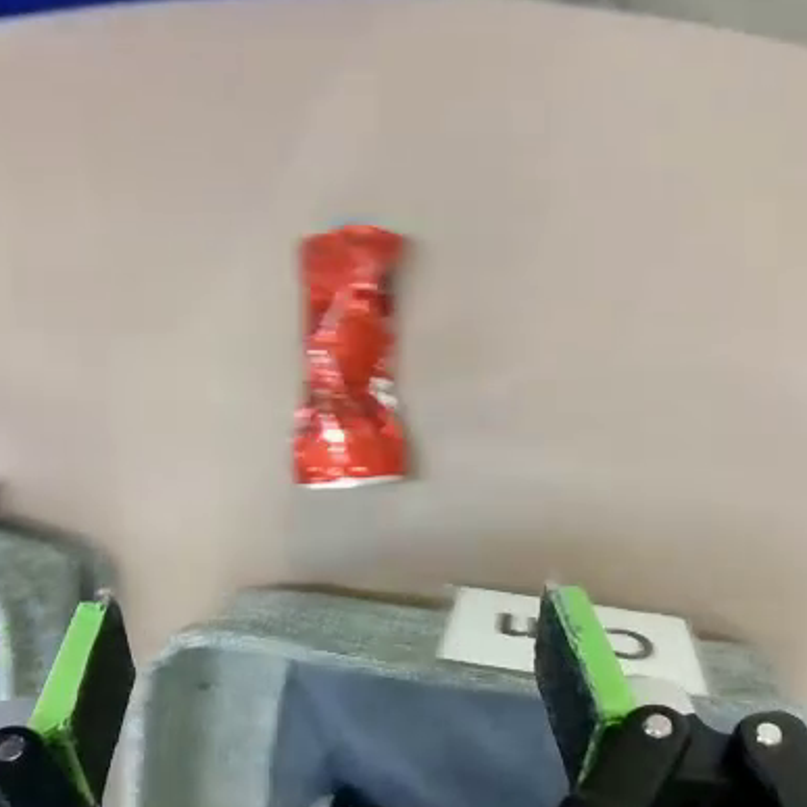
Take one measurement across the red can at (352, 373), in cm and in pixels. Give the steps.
True size ≈ 11.5 cm
Edges: (352, 226), (352, 484)
Size in pixels = 484 - 226 = 258 px
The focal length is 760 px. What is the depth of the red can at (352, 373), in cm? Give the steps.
Depth = focal length * true size / size in pixels = 760 * 11.5 / 258 = 33.9 cm
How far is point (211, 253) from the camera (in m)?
0.404
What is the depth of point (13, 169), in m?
0.445
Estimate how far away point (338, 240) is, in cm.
33.2
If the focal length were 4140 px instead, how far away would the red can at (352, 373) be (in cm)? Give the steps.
Depth = focal length * true size / size in pixels = 4140 * 11.5 / 258 = 184.5 cm
